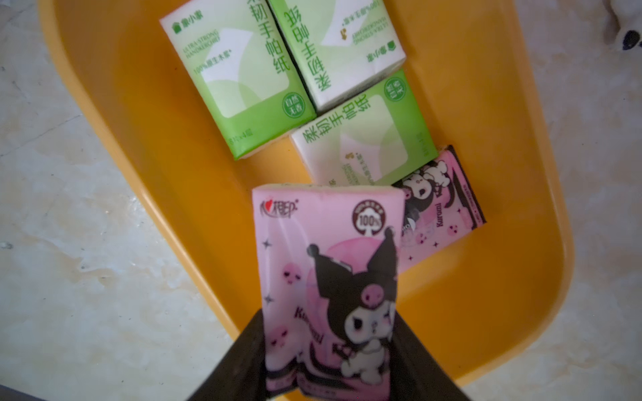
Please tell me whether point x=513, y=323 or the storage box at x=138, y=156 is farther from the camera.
point x=513, y=323
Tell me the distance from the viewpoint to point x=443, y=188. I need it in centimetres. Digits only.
13.2
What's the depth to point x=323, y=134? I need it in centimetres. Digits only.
12.4
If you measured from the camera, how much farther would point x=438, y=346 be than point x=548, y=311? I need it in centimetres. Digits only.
2.4
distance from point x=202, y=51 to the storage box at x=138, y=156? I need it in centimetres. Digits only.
5.9
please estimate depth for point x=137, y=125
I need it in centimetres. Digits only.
9.8
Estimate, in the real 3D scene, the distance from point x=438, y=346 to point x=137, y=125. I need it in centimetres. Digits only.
19.2
